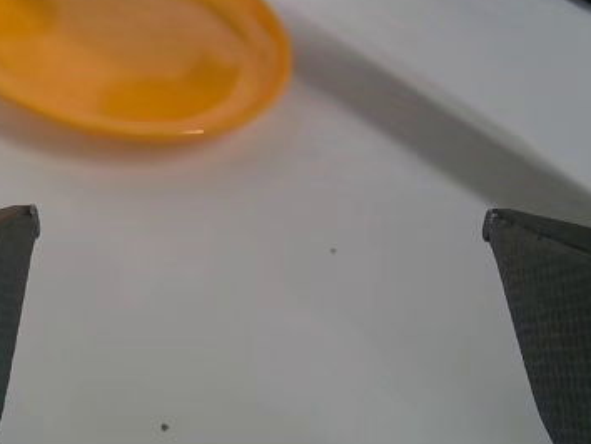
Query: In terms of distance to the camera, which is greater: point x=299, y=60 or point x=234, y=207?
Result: Of point x=299, y=60 and point x=234, y=207, the more remote from the camera is point x=299, y=60.
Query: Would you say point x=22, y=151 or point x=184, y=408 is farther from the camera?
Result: Of point x=22, y=151 and point x=184, y=408, the one sitting further away is point x=22, y=151.
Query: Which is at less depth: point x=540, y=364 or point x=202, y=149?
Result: Comparing point x=540, y=364 and point x=202, y=149, the smaller distance from the camera belongs to point x=540, y=364.
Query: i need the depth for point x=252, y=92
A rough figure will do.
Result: Point x=252, y=92 has a depth from the camera of 14 inches.
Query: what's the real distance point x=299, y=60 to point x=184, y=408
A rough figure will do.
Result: The estimated distance from point x=184, y=408 to point x=299, y=60 is 10 inches.
